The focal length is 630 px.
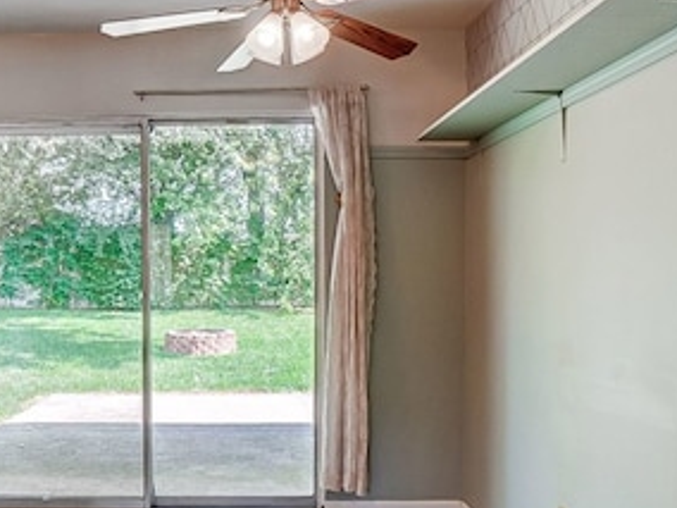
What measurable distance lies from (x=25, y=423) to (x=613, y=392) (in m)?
2.95

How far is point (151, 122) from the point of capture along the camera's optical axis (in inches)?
133

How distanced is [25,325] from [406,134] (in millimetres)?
2340

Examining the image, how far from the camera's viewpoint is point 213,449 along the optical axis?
11.7ft

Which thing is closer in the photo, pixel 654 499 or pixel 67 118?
pixel 654 499

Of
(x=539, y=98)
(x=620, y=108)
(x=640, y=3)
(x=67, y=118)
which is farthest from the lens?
(x=67, y=118)

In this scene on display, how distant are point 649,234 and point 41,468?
10.4ft

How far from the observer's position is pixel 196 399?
347 centimetres

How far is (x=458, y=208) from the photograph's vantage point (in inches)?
141

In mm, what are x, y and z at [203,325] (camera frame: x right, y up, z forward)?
(-779, -412, 3453)

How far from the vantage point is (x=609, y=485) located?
2.22 m

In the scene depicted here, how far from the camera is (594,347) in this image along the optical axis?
2345mm

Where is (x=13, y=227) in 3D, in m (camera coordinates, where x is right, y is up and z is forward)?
(-1.83, 0.14, 3.30)

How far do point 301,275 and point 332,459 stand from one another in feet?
3.30

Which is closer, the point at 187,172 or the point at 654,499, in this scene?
the point at 654,499

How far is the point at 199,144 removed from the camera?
3.48 metres

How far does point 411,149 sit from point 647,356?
177 centimetres

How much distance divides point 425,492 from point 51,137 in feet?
9.33

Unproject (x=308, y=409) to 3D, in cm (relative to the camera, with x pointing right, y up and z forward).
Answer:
(-19, -88, 351)

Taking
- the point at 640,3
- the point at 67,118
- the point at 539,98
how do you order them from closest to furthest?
the point at 640,3
the point at 539,98
the point at 67,118

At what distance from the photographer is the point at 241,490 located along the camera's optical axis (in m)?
3.46

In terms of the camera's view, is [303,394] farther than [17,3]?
Yes

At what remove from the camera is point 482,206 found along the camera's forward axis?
334 centimetres
